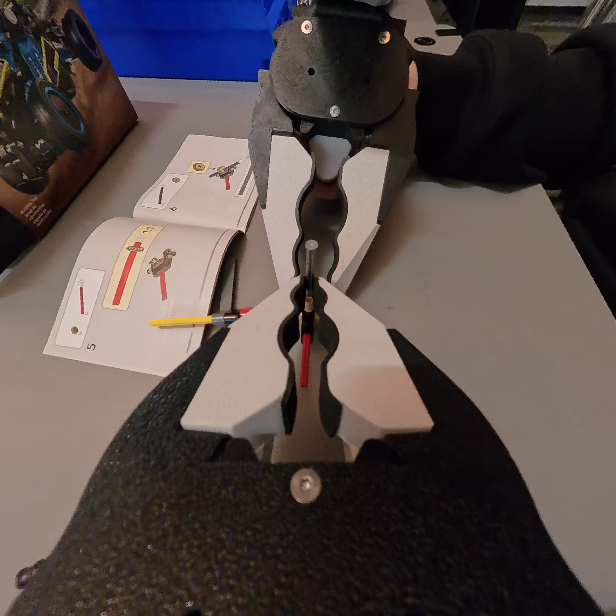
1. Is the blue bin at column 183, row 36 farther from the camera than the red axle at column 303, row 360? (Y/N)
Y
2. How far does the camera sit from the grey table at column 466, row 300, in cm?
19.2cm
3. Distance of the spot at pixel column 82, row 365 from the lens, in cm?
17.0cm
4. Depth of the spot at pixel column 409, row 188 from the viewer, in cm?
25.1cm
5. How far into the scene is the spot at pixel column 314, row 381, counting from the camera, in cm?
16.5cm
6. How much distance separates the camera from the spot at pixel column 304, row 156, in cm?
14.8cm
